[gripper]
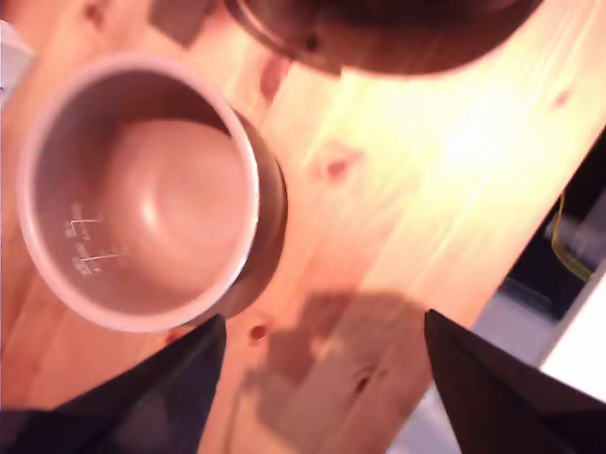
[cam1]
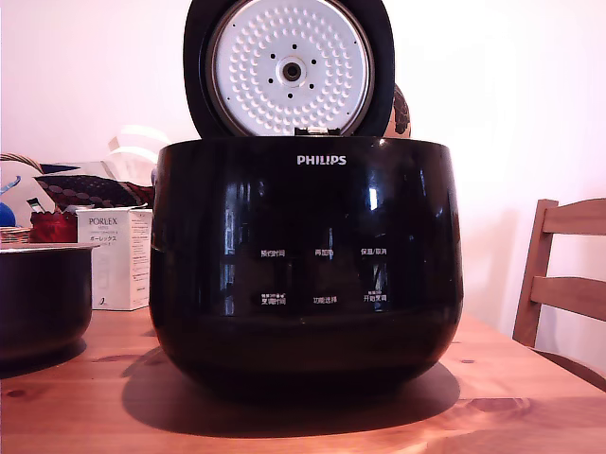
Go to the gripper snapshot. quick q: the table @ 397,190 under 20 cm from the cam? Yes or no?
No.
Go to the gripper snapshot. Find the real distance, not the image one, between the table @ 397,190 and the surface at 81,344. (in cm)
About 34.4 cm.
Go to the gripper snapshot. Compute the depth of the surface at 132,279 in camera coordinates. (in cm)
About 35.0 cm.
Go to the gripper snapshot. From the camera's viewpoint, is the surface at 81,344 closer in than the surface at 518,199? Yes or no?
No.
